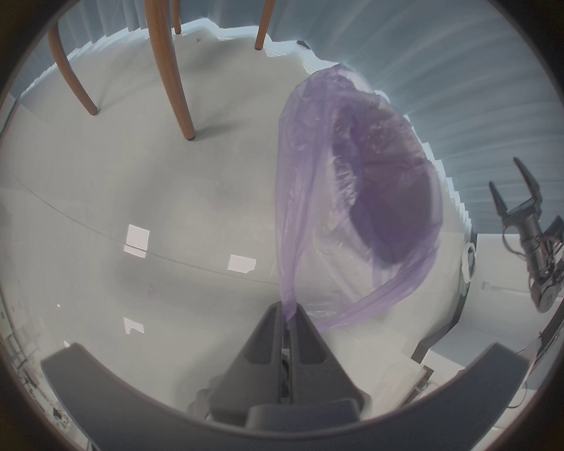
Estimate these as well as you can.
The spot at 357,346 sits 17.9 inches from the camera.
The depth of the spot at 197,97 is 11.4 inches.
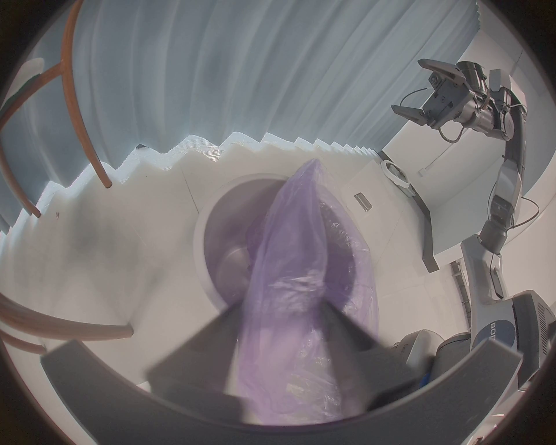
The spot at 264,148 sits 27.5 inches from the camera.
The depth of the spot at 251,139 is 27.4 inches.
